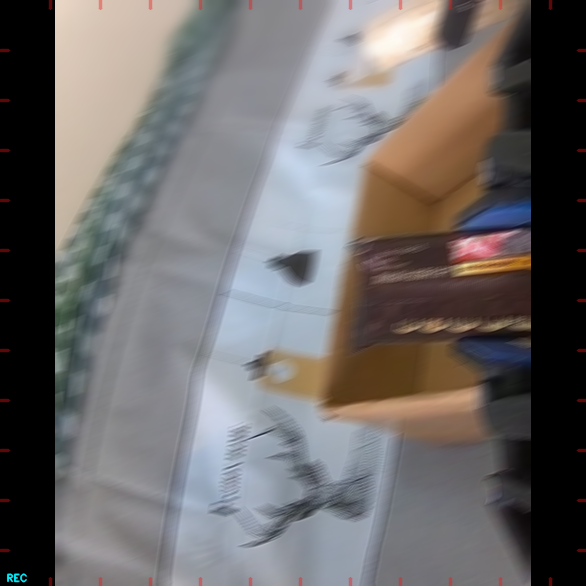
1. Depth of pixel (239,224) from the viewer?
Somewhere near 691 millimeters.
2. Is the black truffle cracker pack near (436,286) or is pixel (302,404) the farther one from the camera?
I'd go with pixel (302,404).
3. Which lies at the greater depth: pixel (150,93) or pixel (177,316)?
Pixel (150,93) is farther.
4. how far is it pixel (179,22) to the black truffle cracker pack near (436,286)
It's about 1246 millimeters.
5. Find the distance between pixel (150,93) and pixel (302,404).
Close to 806 millimeters.
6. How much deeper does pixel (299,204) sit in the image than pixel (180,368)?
117 millimeters behind.
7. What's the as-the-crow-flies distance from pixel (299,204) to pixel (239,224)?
That's roughly 105 millimeters.
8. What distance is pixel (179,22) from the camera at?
Maybe 1042 millimeters.
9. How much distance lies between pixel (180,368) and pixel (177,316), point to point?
Around 77 millimeters.
